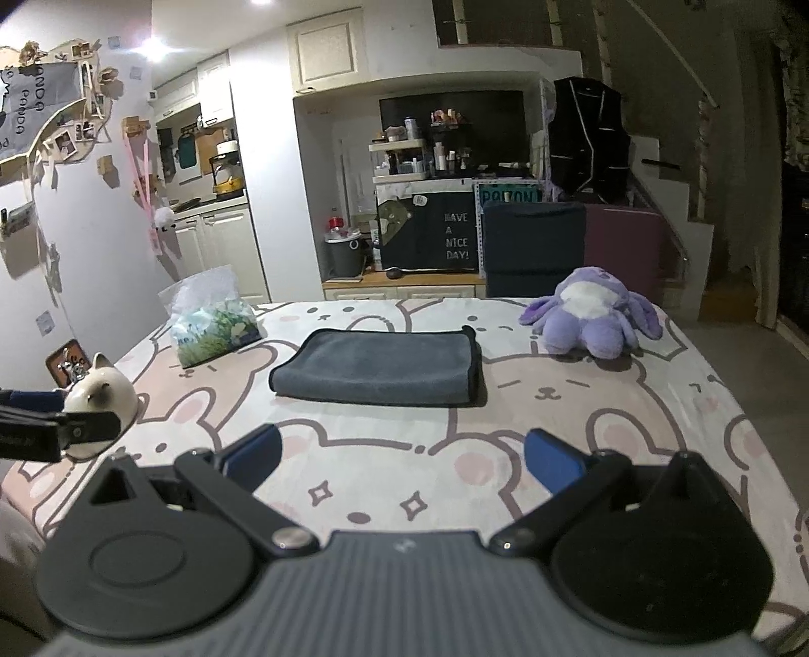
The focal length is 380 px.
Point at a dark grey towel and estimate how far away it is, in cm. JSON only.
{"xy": [338, 366], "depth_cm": 56.0}
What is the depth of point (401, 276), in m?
2.33
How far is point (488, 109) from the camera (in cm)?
199.5
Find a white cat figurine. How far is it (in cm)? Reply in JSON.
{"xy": [105, 388], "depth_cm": 43.9}
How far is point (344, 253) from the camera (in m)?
2.32
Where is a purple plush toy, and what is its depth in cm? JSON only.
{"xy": [591, 309], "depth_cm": 52.2}
